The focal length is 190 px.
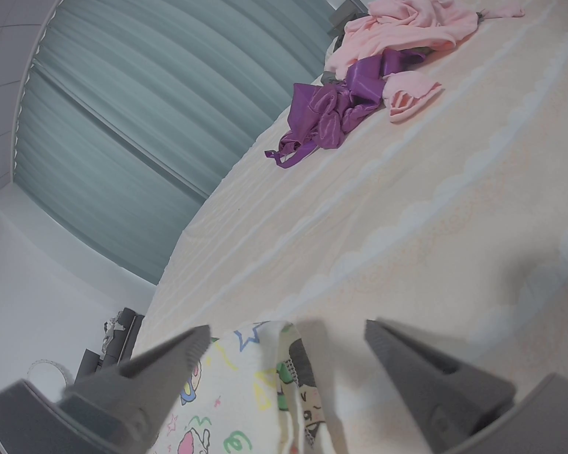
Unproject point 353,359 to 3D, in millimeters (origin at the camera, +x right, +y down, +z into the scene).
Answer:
(38, 71, 87)

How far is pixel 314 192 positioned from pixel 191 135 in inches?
54.53

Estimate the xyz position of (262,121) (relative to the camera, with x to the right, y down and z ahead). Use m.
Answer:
(-0.146, -0.737, 1.234)

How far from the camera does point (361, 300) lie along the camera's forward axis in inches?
4.09

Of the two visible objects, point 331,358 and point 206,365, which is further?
point 206,365

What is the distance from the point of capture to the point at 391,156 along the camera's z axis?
0.494 ft

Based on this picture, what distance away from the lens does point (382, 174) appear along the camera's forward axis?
0.148 meters

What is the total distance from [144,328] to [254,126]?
4.397 ft

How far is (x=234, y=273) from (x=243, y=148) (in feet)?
4.175

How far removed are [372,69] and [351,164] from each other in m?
0.160

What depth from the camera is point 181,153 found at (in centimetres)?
129.4

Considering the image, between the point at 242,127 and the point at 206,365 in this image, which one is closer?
the point at 206,365

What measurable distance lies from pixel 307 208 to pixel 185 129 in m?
1.415

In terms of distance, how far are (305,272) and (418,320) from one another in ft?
0.302

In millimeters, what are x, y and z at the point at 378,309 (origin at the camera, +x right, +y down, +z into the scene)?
(52, 45, 94)

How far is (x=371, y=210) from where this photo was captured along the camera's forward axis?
0.137 metres

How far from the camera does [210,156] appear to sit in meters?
1.338

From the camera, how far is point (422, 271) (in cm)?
8.7

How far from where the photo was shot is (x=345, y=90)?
222 mm

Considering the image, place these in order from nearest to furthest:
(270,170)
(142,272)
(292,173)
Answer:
1. (292,173)
2. (270,170)
3. (142,272)

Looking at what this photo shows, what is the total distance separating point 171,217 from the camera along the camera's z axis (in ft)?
5.151

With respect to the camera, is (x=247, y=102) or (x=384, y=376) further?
(x=247, y=102)

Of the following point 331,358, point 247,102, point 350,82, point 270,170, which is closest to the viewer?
point 331,358
